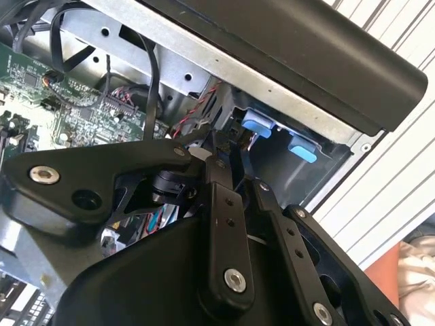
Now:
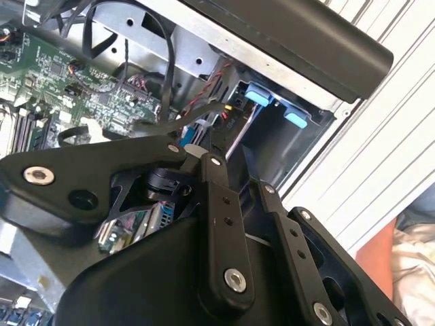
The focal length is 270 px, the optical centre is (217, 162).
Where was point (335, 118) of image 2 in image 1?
[352, 153]
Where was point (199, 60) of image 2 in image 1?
[188, 76]
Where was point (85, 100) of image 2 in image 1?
[65, 115]
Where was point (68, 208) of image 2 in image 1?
on the gripper
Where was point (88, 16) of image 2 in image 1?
[53, 24]
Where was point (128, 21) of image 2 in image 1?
[103, 30]
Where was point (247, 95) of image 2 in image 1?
[244, 125]
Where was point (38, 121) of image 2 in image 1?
[11, 139]
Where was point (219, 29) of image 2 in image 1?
[208, 47]
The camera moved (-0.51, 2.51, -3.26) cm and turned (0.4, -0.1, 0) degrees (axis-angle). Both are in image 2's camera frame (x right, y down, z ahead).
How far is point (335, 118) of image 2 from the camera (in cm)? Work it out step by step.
Same point in image 1: (352, 153)
Lens distortion: small
Corrected for the turn = (352, 153) rotated by (-0.4, 0.1, 0) degrees = (353, 155)
Shift in y = 155 - 118 = 37 px
Pixels from centre = 155 - 162 = -7 px
Depth = (focal length * move down - pixels from centre * move ahead) / shift = (270 * 2.51 - (-7) * (-3.26)) / 37 = (677.7 - 22.82) / 37 = 654.88 / 37 = 17.7 cm
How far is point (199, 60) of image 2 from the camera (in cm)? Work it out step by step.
Same point in image 1: (188, 76)
Lens distortion: small
Corrected for the turn = (188, 76) rotated by (-0.4, 0.1, 0) degrees = (189, 78)
Shift in y = 78 - 60 = 18 px
Pixels from centre = 78 - 162 = -84 px
Depth = (focal length * move down - pixels from centre * move ahead) / shift = (270 * 2.51 - (-84) * (-3.26)) / 18 = (677.7 - 273.84) / 18 = 403.86 / 18 = 22.4 cm
